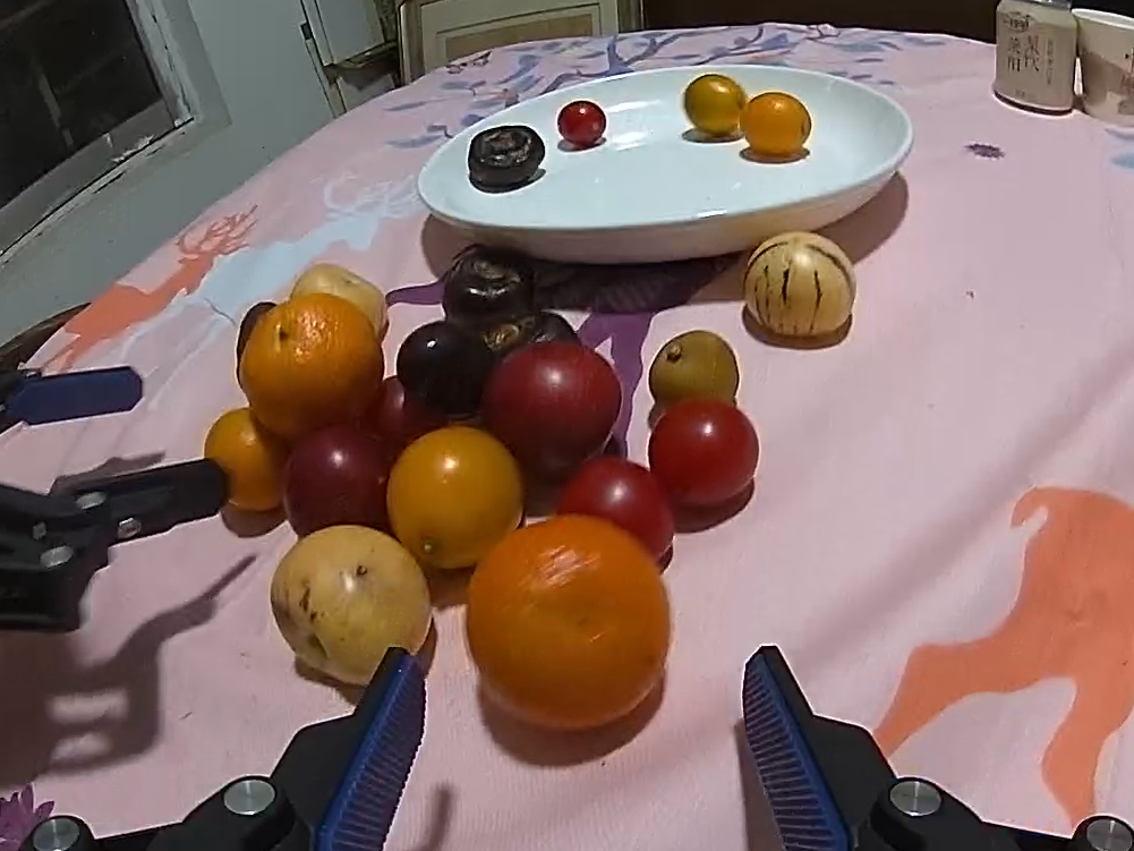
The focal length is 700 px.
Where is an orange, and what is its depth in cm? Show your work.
Location: (569, 621)
Edge pixels: (569, 515), (569, 732)
Apparent size = 732 - 515 = 217 px
True size ≈ 4.5 cm
Distance = focal length * true size / apparent size = 700 * 4.5 / 217 = 14.5 cm
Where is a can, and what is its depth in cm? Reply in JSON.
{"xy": [1037, 51], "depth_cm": 34.9}
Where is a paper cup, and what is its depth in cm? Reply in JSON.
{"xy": [1116, 66], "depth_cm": 32.6}
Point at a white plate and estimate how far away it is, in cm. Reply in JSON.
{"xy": [821, 213], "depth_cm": 24.6}
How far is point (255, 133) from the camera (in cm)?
128.4
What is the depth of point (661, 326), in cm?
25.5
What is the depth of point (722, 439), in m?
0.178
